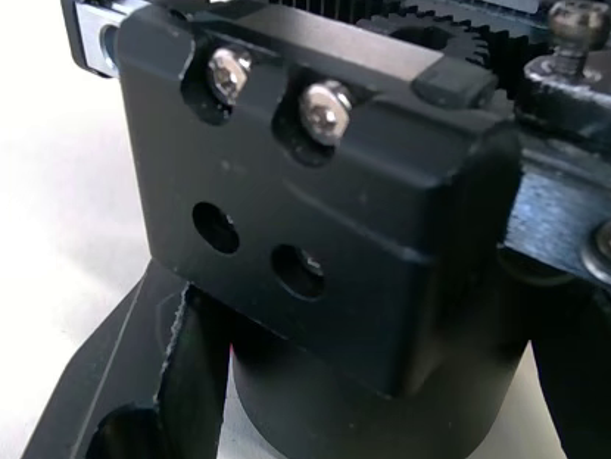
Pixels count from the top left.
The point at column 401, row 446 or the point at column 58, row 253, farther from camera? Tell me briefly. -> Probably the point at column 58, row 253.
The point at column 81, row 212 or the point at column 252, row 433, farther from camera? Tell me briefly. -> Probably the point at column 81, row 212.
The point at column 449, row 447 or the point at column 158, row 99, farther from camera? Tell me briefly. -> Probably the point at column 449, row 447.
Tell me if the point at column 0, row 221 is nearer to the camera than 0.26 metres. -> yes
how far the point at column 449, row 447 from the point at column 81, row 212
Tell me briefly. -> About 0.088 metres, straight-line.
Report the point-to-point distance between the point at column 58, row 253 and the point at column 401, row 446. Tell me briefly. -> roughly 0.077 metres
how far the point at column 252, row 433 from the point at column 0, row 221
Tell me briefly. -> Approximately 0.071 metres.
